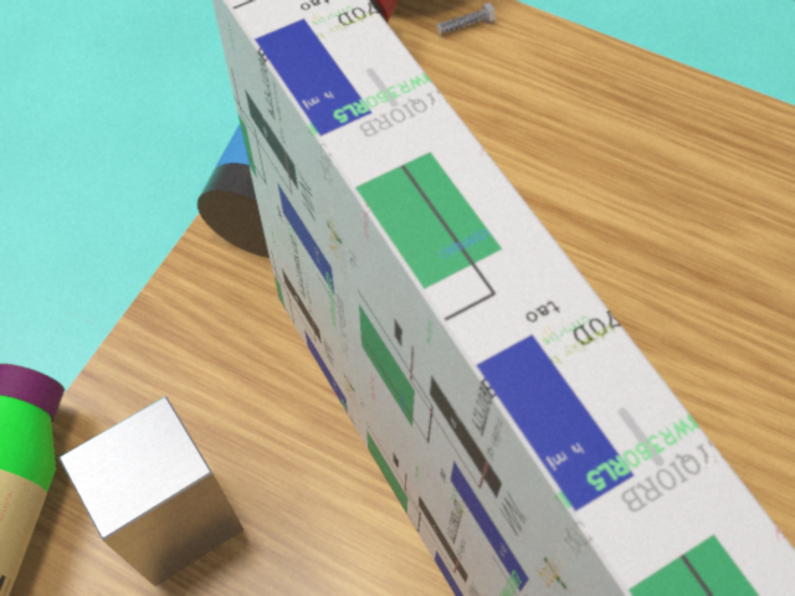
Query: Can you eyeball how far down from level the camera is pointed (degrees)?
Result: 62 degrees
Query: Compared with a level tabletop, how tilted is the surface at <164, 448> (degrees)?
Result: 0 degrees
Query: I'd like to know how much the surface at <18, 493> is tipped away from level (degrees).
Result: 58 degrees
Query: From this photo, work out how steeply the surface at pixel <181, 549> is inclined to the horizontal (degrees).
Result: 90 degrees
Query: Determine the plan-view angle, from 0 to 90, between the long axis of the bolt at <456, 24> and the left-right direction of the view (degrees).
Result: 24 degrees
